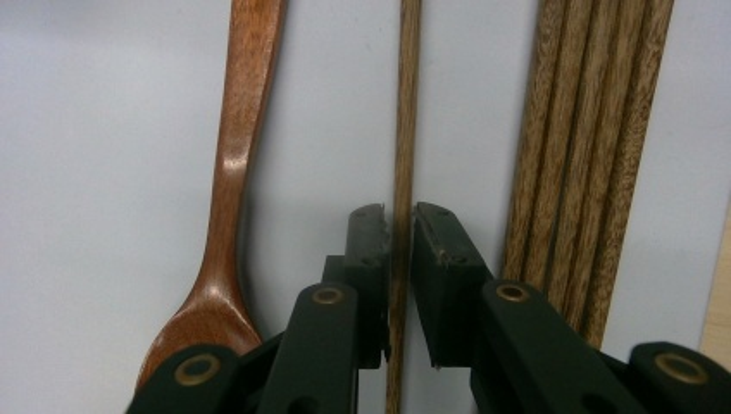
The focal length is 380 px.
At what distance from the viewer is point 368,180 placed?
0.110 meters

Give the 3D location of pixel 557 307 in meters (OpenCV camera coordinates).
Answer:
(0.054, 0.028, 0.104)

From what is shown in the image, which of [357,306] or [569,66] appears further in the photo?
[569,66]

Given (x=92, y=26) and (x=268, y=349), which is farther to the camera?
(x=92, y=26)

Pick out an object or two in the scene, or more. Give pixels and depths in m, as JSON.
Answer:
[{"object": "reddish-brown wooden spoon", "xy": [233, 199], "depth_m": 0.104}, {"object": "single thin dark wooden chopstick", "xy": [406, 130], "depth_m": 0.106}, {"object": "white table cover", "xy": [104, 130], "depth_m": 0.115}]

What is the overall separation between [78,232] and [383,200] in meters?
0.098

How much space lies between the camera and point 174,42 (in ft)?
0.363

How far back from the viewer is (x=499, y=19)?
0.339 ft

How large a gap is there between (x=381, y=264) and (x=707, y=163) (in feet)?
0.324

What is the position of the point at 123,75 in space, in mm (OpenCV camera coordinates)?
(-73, -41, 113)

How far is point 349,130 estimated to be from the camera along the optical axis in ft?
0.358

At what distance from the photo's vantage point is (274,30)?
10.3cm

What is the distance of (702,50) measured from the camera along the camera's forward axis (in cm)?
10.0

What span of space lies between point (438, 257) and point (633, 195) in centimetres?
6.9

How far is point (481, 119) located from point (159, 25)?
0.325ft

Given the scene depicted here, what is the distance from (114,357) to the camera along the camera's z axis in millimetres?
122

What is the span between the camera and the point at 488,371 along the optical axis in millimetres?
69

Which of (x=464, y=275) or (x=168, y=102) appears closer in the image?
(x=464, y=275)
